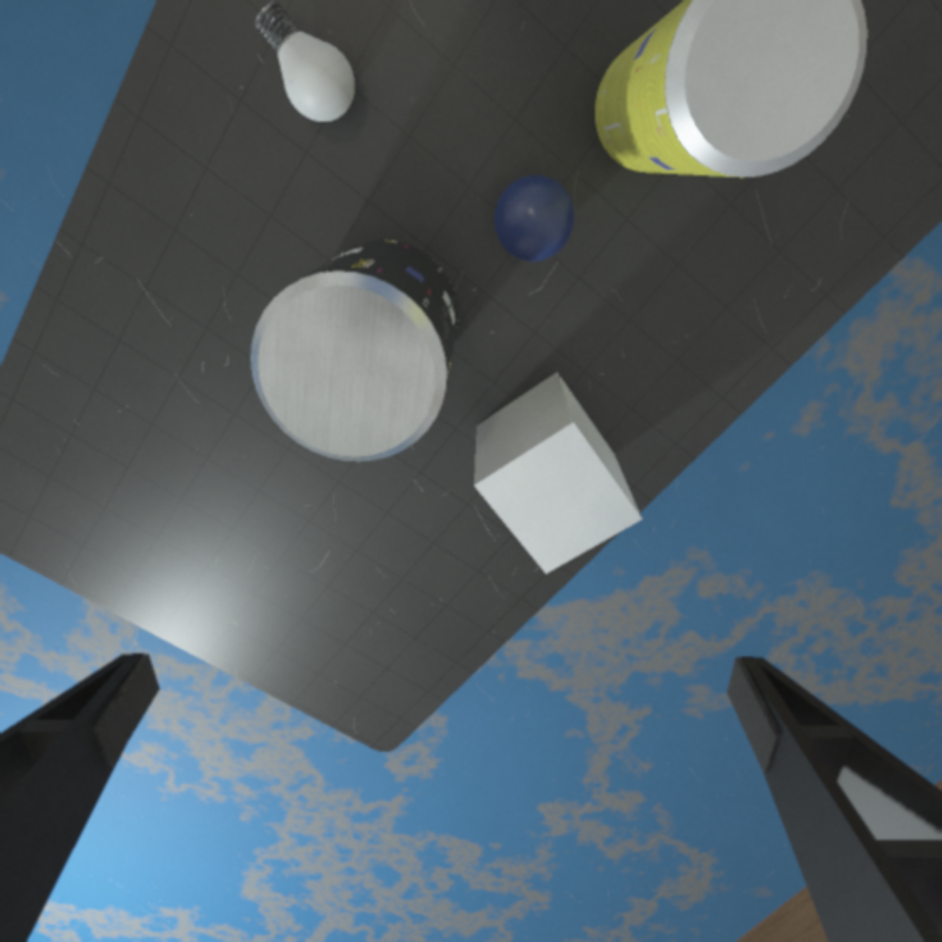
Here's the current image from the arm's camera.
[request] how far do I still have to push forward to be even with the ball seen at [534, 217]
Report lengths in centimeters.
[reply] Looks like 21.4 centimeters.
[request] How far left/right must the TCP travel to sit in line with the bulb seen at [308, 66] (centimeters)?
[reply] Around 6.5 centimeters to the left.
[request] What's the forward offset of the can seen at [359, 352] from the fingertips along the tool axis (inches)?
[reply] It's 5.5 inches.
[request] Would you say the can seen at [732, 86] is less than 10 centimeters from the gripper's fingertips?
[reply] no
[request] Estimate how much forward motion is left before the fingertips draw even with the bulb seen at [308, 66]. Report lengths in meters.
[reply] Around 0.223 meters to go.
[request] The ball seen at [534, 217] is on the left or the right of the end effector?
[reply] Easy: right.
